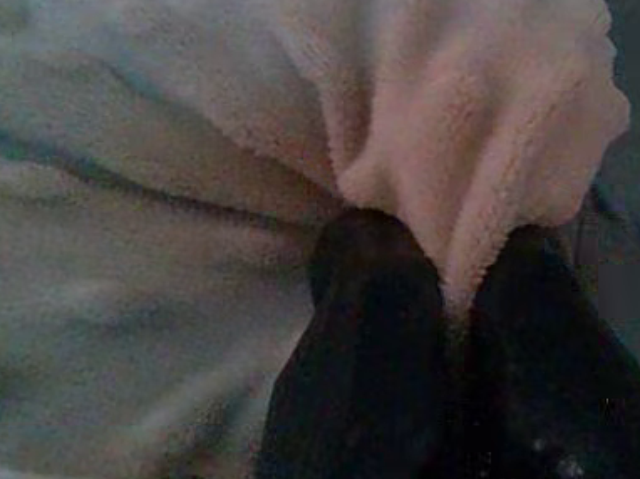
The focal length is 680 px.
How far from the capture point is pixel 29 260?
0.093 m

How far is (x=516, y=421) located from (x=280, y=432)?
0.83 inches

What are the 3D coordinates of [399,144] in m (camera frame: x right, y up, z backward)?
(0.010, 0.012, -0.083)

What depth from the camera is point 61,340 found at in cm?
9.0

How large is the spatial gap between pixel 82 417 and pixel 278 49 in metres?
0.053

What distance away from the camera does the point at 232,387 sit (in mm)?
94

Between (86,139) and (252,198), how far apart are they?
23mm

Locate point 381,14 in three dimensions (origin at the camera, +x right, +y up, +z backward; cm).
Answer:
(0.9, 3.1, -9.3)

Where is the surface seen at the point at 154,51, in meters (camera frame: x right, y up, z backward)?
(-0.022, 0.026, -0.094)

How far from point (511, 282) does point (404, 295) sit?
0.45 inches

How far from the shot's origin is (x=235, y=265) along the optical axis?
98 mm

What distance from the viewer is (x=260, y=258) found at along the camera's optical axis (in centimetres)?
9.8

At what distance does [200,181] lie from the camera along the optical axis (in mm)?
96

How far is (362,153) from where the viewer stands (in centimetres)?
8.8

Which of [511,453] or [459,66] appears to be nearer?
[511,453]

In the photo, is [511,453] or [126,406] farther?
[126,406]

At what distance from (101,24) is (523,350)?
7.1 centimetres

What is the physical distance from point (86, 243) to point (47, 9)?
1.33 inches

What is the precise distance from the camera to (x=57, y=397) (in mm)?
89

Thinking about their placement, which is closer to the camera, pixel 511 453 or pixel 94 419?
pixel 511 453

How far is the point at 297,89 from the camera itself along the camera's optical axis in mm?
93
